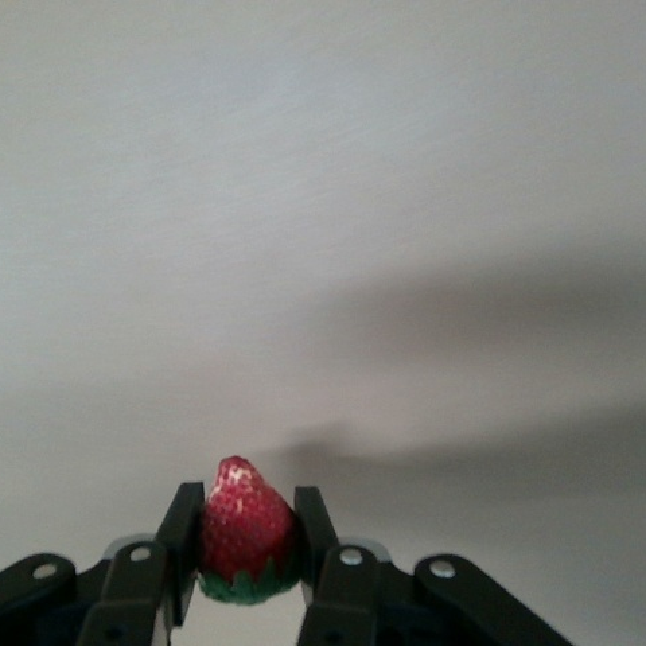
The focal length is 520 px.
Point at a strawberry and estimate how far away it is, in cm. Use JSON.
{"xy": [248, 565], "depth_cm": 13.1}
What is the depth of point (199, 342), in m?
0.20
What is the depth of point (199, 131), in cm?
18.5
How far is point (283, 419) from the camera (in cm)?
19.7
